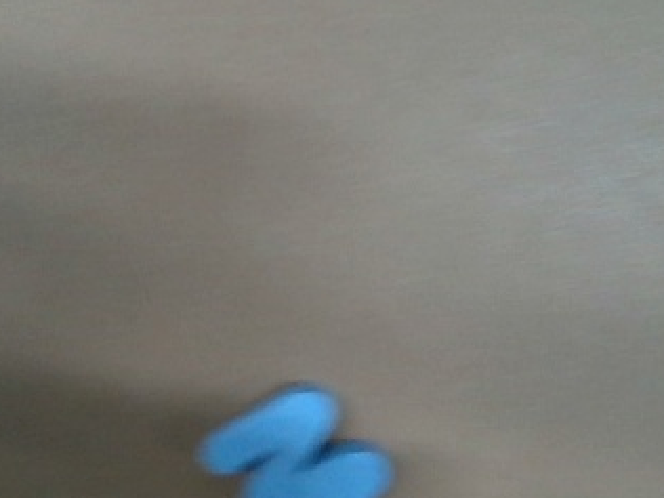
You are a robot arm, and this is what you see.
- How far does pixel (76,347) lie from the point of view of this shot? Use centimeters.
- About 18.9 centimeters.
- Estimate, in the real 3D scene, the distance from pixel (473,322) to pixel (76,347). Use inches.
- Straight line: 3.7 inches.
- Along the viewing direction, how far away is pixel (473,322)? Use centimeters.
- Pixel (473,322) sits about 19.3 centimeters away.
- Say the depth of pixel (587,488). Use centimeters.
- Roughly 19.9 centimeters from the viewpoint.
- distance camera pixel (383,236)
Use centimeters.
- Maybe 18.9 centimeters.
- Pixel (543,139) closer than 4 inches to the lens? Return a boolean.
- False
